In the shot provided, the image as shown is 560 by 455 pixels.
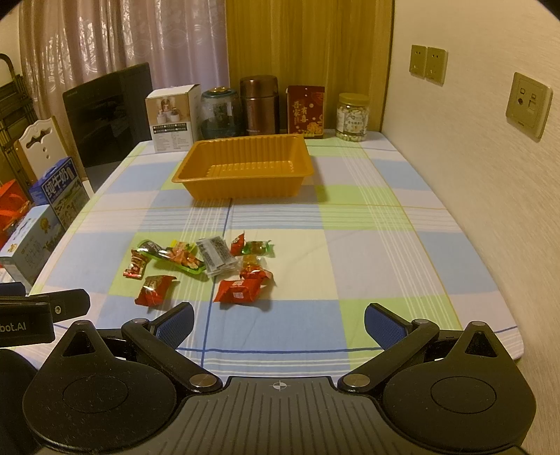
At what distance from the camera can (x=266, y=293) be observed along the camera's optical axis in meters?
0.354

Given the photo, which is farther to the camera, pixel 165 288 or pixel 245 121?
pixel 245 121

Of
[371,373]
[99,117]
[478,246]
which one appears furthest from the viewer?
[99,117]

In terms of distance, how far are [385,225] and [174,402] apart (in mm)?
466

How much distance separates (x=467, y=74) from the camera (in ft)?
1.096

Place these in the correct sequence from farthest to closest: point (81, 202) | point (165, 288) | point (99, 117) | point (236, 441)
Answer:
point (81, 202)
point (99, 117)
point (165, 288)
point (236, 441)

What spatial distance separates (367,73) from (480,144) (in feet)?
1.576

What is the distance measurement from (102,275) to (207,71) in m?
1.450

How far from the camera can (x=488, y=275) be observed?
35.4cm

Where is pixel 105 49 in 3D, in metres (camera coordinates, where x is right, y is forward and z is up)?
(-1.122, 1.048, 1.241)

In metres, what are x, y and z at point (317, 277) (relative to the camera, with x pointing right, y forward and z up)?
(0.054, 0.374, -0.049)

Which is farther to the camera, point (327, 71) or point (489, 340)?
point (327, 71)

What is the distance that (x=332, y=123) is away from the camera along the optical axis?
2.609 ft

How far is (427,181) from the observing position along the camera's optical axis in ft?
1.875

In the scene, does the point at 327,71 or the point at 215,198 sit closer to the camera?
the point at 215,198

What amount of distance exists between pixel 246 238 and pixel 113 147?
0.841 m

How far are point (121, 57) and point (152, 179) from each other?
1.341 metres

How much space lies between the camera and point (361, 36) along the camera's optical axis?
23.07 inches

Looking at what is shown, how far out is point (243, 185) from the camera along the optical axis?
48.7 cm

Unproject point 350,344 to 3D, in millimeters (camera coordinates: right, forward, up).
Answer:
(86, 294, -123)

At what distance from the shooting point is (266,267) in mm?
387

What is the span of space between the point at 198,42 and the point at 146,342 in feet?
5.600

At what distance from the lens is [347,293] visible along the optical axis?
1.151 feet
